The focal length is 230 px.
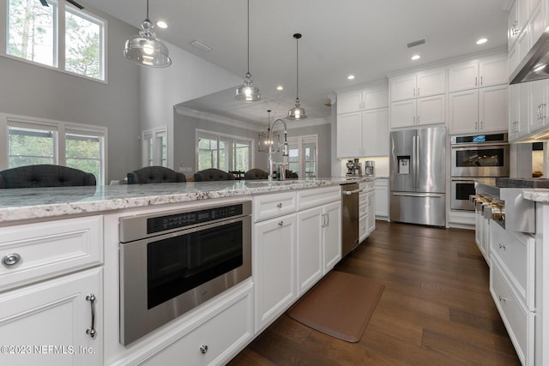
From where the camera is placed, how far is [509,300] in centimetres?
120

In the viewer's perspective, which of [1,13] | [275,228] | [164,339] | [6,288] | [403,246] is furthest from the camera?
[1,13]

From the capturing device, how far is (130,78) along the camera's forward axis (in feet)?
22.5

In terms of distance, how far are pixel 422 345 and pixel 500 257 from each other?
680 millimetres

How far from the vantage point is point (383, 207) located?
179 inches

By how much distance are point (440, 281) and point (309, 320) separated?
4.29 feet

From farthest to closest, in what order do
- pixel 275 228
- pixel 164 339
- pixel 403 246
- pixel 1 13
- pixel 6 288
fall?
pixel 1 13 > pixel 403 246 > pixel 275 228 > pixel 164 339 > pixel 6 288

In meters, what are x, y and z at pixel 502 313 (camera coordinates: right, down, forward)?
(1.28, 0.73, 1.31)

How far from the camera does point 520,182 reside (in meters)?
1.37

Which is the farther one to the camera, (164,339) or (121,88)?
(121,88)

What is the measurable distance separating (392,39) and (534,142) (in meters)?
2.16

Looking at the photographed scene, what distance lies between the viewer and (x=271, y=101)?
6.24 metres

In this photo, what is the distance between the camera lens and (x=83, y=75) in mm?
5691

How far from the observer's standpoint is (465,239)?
3.23 m

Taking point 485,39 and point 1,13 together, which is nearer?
point 485,39

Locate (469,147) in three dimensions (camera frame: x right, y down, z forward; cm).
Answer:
(307, -57, 367)

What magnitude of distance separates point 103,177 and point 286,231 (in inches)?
262

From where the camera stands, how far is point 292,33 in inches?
125

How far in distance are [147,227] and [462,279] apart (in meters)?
2.53

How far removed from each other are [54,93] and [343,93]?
21.1 feet

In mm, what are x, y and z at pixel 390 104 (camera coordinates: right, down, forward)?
(2181, -1481, 4375)

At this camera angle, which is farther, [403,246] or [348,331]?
[403,246]

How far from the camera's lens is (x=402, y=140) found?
4.18m
